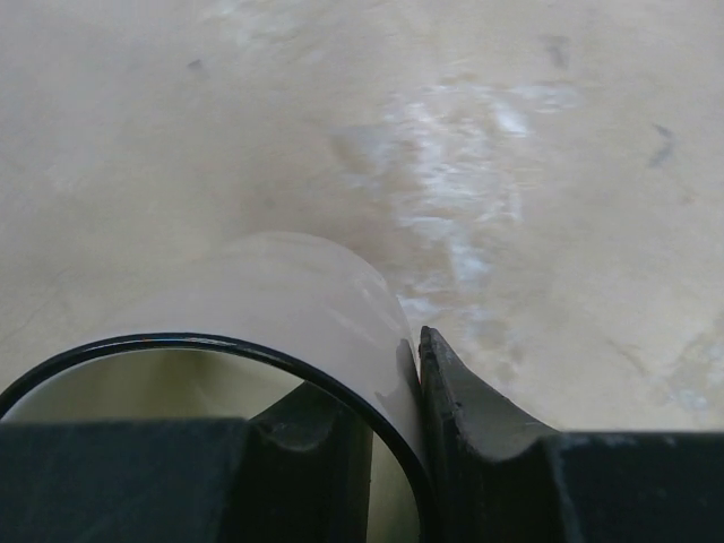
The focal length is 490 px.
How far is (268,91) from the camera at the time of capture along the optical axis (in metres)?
0.22

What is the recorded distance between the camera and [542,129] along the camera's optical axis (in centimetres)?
22.4

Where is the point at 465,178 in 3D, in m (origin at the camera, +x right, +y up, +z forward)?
(0.050, 0.044, 0.232)

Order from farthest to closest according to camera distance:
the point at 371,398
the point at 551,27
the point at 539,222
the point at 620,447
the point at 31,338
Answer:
the point at 31,338 → the point at 539,222 → the point at 551,27 → the point at 371,398 → the point at 620,447

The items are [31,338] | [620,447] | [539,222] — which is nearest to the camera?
[620,447]

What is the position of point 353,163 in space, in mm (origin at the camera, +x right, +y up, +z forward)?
(-4, 50, 231)

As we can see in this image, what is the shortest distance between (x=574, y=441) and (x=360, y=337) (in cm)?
7.9

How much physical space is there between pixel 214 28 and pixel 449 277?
154 mm

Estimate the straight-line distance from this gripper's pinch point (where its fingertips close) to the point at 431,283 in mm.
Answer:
108

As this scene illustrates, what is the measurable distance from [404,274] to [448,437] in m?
0.18

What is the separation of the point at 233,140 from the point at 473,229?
120 mm

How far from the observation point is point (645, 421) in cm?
27.8

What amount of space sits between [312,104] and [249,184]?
0.155 feet

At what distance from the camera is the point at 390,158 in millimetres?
230

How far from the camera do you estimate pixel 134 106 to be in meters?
0.22

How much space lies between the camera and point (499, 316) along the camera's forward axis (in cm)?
25.6

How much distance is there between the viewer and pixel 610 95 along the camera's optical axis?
218 millimetres

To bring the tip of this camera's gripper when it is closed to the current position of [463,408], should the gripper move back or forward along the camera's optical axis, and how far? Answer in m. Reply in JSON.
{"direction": "back", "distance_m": 0.066}

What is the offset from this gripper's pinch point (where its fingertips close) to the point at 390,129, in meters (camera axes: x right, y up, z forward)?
(0.003, 0.093, 0.078)

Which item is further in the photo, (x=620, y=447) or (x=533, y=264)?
(x=533, y=264)

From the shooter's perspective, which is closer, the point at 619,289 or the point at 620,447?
the point at 620,447

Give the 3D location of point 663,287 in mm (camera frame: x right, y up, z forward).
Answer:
(161, -9, 249)

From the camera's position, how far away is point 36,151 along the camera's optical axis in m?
0.23

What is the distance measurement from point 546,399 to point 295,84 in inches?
8.39

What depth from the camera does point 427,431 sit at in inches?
3.97

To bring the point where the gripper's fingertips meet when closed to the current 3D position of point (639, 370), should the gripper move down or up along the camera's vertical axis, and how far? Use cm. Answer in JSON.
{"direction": "down", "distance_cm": 2.8}

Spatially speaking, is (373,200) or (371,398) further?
(373,200)
